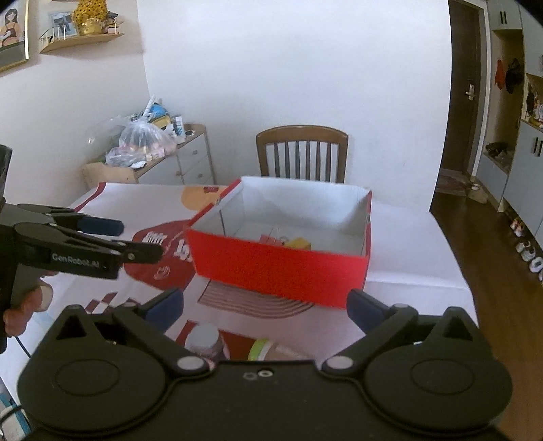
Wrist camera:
How much is the distance from the surface at <354, 147> to the surface at <66, 281>?
=> approx. 129.0 centimetres
Which is closer to where the photo was taken from, the surface at <206, 318> or the surface at <354, 147>?
=> the surface at <206, 318>
What's the distance between the surface at <206, 318> and the surface at <176, 280>?
=> approx. 11.0 centimetres
